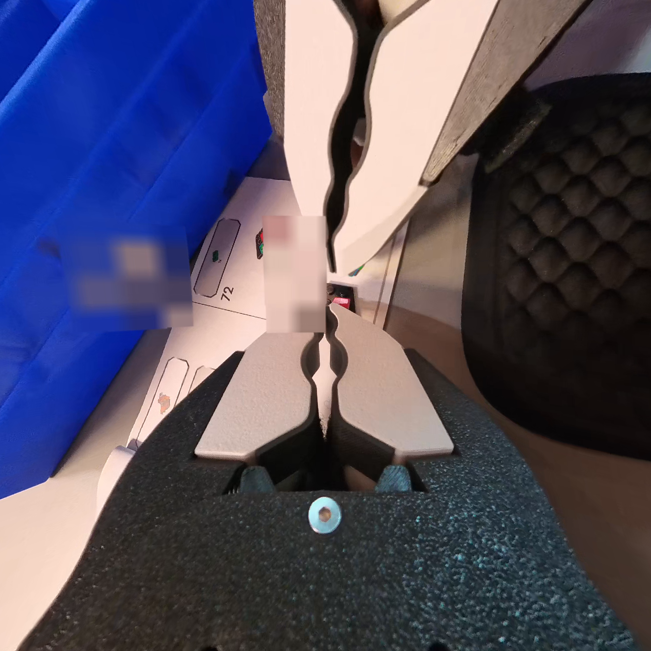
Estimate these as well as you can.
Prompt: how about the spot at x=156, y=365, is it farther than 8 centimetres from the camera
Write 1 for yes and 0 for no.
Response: 1

